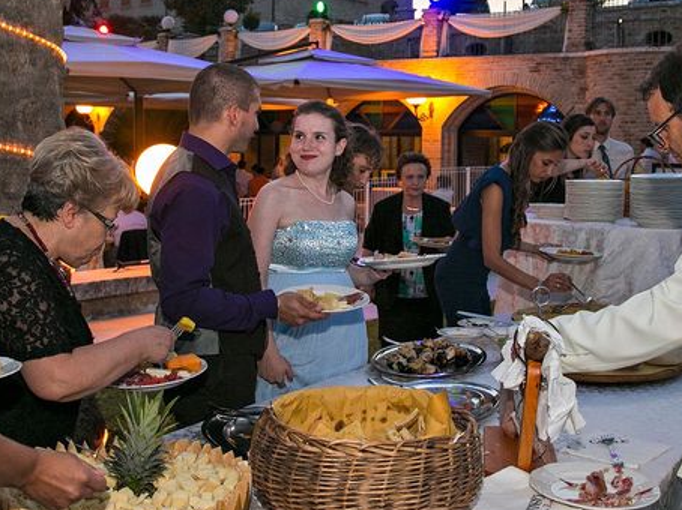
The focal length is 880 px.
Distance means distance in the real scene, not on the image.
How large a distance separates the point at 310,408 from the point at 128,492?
1.63 feet

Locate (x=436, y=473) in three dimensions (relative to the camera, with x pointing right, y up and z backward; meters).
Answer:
(0.18, -0.42, -1.70)

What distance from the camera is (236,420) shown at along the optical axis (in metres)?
2.29

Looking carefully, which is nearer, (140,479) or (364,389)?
(140,479)

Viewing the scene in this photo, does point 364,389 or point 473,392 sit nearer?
point 364,389

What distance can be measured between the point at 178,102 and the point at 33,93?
13.0 meters

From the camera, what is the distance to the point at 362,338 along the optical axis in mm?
3937

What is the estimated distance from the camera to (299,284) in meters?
3.82

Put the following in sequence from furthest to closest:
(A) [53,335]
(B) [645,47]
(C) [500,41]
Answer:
(C) [500,41], (B) [645,47], (A) [53,335]

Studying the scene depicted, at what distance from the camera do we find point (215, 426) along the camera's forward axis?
90.5 inches

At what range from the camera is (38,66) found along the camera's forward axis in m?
5.16

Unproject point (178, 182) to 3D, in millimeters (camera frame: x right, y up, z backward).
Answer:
(-525, 236, -2859)

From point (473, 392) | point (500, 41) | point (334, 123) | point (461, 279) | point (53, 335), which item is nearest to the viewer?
point (53, 335)

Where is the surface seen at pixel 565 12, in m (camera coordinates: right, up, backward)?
(5.74, 6.20, -21.89)

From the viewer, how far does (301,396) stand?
2070mm

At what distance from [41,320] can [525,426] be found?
1.16 meters

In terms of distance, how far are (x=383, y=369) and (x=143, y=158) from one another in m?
4.79

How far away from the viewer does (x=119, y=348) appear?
7.21ft

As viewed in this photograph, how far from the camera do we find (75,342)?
7.22 ft

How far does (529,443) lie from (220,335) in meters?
1.24

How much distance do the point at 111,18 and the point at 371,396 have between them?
40224mm

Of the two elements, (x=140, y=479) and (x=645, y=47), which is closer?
(x=140, y=479)

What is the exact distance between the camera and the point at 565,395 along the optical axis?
208 cm
